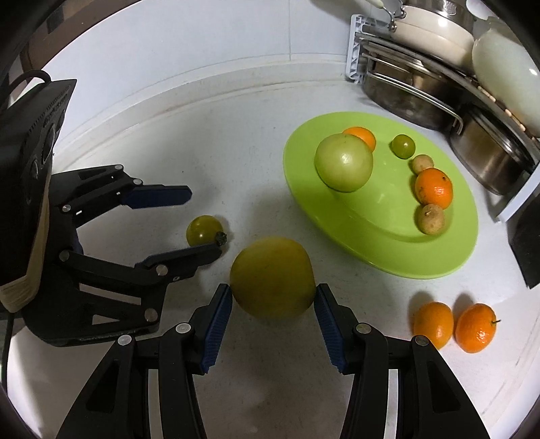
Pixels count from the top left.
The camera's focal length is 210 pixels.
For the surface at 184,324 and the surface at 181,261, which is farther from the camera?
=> Between the surface at 184,324 and the surface at 181,261, the one lying at greater depth is the surface at 181,261.
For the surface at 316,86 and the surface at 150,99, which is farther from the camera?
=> Between the surface at 316,86 and the surface at 150,99, the one lying at greater depth is the surface at 316,86.
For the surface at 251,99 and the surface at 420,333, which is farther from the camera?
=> Between the surface at 251,99 and the surface at 420,333, the one lying at greater depth is the surface at 251,99.
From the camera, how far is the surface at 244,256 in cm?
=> The z-distance from the camera to the surface at 244,256 is 11.3 cm.
